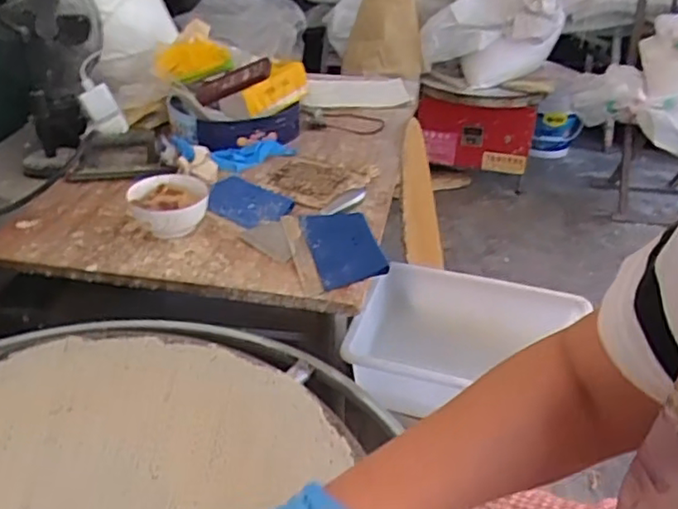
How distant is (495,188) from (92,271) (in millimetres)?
1600

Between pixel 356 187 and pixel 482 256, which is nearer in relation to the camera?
pixel 356 187

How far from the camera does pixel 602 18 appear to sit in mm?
2140

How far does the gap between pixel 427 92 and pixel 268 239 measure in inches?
48.92

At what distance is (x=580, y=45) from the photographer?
220.6 cm

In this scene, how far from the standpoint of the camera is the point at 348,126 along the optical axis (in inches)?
51.46

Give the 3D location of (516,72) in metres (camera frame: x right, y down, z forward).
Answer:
(0.546, -0.561, 1.938)

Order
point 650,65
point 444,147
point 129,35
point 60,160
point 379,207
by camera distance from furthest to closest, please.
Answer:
point 444,147 → point 650,65 → point 129,35 → point 60,160 → point 379,207

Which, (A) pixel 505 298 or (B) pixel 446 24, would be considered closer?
(A) pixel 505 298

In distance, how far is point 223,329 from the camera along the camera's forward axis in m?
0.781

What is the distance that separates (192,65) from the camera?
4.270 feet

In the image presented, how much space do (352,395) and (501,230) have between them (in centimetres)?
142.5

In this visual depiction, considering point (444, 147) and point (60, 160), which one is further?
point (444, 147)

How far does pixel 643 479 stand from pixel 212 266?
2.150 feet

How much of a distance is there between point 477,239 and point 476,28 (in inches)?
25.05

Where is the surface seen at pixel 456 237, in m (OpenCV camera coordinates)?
(0.374, -0.054, 1.997)

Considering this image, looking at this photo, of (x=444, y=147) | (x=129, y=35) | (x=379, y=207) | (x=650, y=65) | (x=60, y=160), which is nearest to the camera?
(x=379, y=207)

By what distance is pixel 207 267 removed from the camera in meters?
0.877

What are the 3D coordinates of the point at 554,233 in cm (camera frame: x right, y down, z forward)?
(68.1, -6.7, 198.9)

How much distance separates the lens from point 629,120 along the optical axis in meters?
1.906

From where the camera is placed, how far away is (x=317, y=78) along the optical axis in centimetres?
148.4

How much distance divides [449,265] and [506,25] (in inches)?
28.63

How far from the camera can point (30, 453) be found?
572mm
